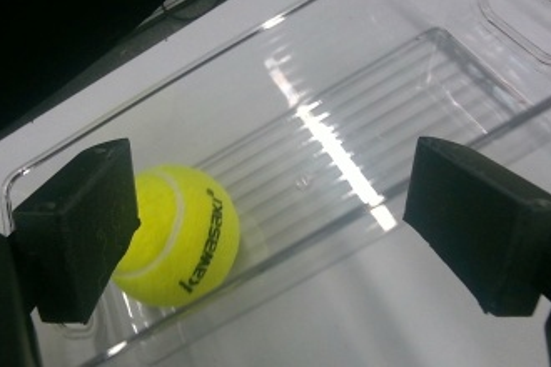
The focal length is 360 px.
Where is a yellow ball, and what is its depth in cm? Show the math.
Position in the image: (181, 239)
Edge pixels: (165, 308), (197, 171)
Size in the image = √((197 − 165)² + (308 − 171)²) = 141 px
True size ≈ 6.3 cm
Depth = focal length × true size / size in the image = 360 × 6.3 / 141 = 16.1 cm
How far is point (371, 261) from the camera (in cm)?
18.5
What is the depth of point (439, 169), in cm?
8.8
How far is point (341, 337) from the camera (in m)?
0.175
